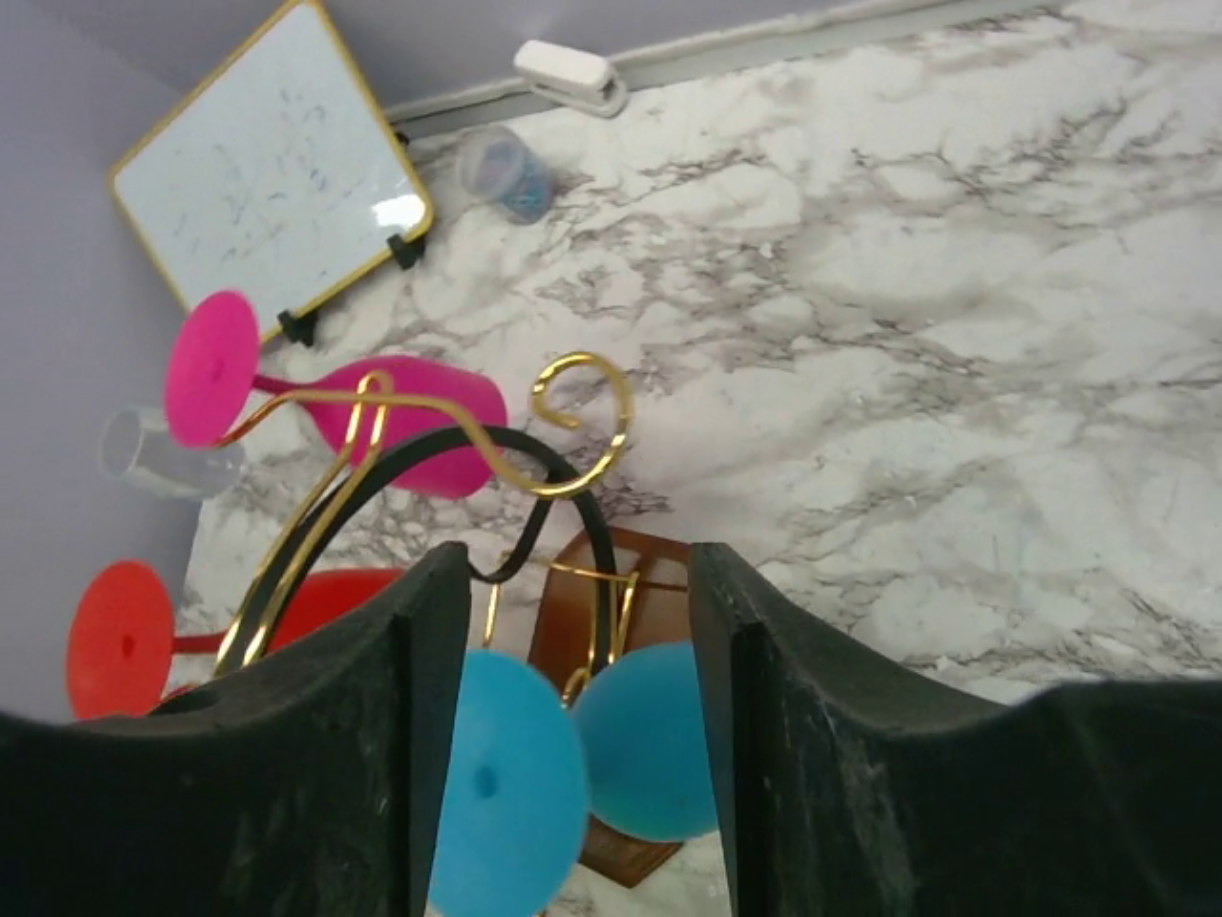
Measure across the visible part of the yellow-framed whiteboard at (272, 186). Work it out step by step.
Physical size: about 21.3 cm
Edge pixels: (203, 82), (340, 289)
Size in pixels = sqrt((340 - 203)^2 + (289 - 82)^2) = 248 px
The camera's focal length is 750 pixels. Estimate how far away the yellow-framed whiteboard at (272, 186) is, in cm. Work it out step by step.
Distance from the camera = focal length * physical size / size in pixels = 750 * 21.3 / 248 = 64.4 cm
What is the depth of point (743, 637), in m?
0.096
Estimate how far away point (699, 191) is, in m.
0.544
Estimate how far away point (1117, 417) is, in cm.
38.6
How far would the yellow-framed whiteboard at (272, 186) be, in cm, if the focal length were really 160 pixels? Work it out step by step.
Distance from the camera = focal length * physical size / size in pixels = 160 * 21.3 / 248 = 13.7 cm
